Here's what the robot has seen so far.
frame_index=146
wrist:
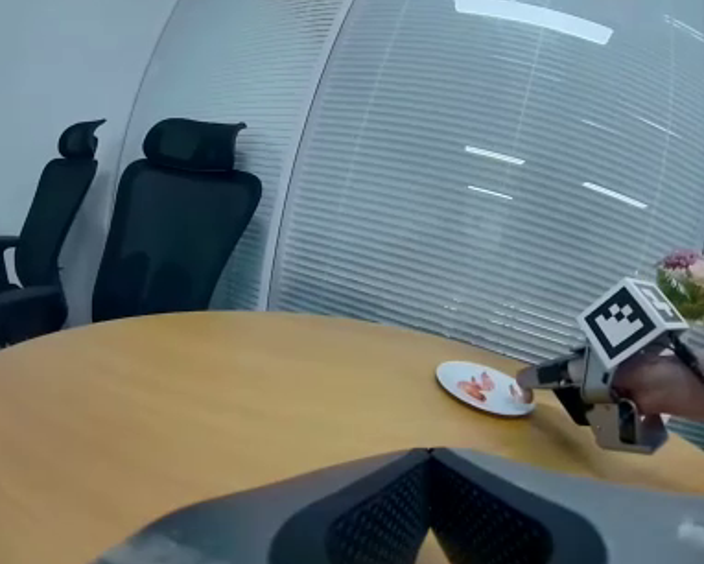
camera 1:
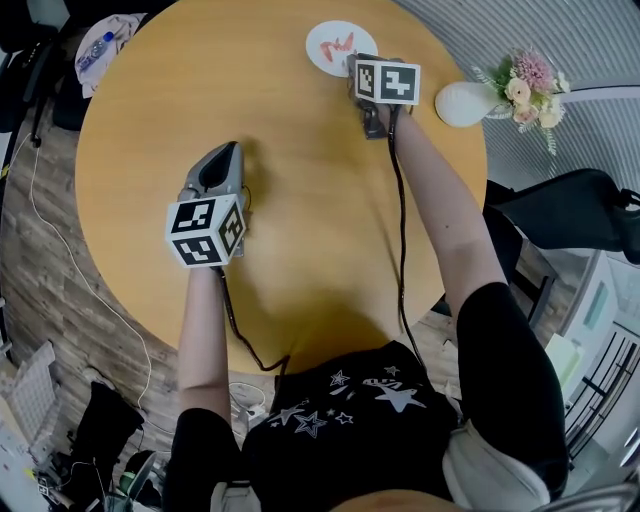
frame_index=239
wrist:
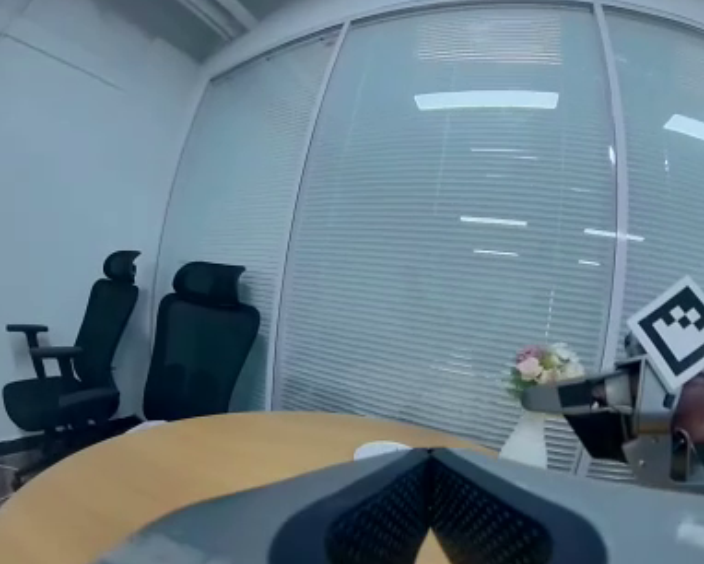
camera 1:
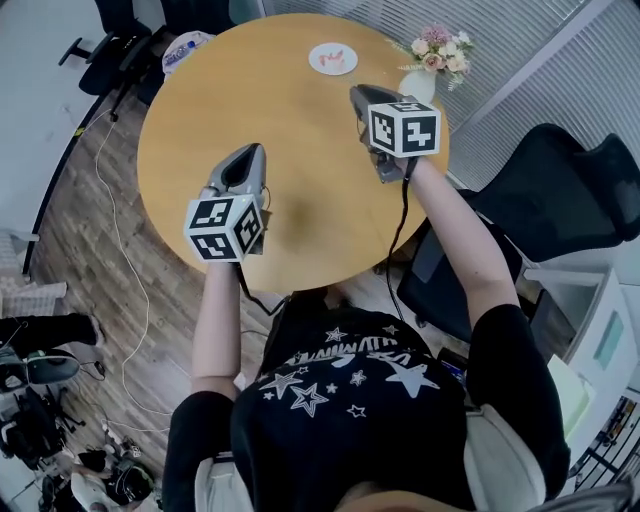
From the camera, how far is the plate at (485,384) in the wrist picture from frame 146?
360mm
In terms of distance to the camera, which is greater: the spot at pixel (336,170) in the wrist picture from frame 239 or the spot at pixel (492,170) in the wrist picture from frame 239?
The spot at pixel (336,170) in the wrist picture from frame 239
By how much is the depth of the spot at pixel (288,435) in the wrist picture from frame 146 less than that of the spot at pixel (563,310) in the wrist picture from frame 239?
371mm
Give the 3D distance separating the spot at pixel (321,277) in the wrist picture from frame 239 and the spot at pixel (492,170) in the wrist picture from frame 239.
653mm
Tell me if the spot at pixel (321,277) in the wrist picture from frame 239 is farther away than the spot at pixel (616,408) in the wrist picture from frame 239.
Yep
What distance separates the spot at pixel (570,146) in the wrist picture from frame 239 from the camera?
611mm
